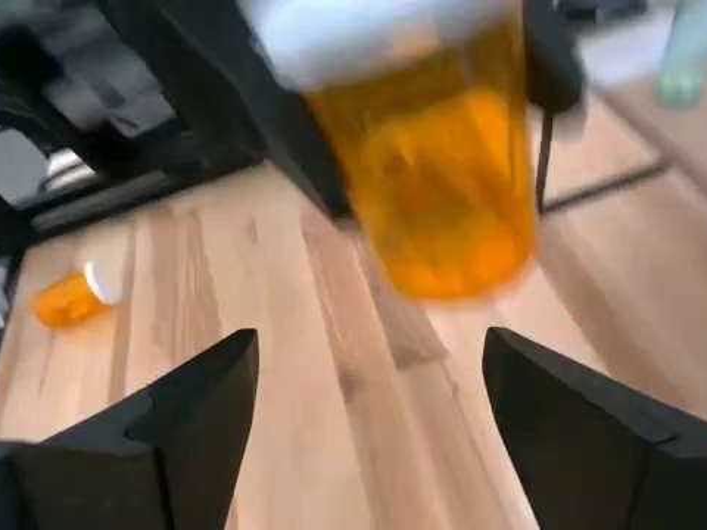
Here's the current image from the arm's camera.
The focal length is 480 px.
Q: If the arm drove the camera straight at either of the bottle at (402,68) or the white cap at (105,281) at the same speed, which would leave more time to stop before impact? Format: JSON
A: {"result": "the white cap"}
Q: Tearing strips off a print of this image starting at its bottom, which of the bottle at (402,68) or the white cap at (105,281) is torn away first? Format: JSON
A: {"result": "the white cap"}
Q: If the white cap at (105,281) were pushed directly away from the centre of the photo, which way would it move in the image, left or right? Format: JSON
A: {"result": "left"}
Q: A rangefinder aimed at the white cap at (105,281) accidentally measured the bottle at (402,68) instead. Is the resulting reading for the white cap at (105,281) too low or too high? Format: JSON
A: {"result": "too low"}
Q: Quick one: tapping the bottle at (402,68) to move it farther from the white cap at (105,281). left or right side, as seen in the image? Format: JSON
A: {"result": "left"}
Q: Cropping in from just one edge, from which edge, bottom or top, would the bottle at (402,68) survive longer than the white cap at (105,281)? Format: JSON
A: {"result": "bottom"}
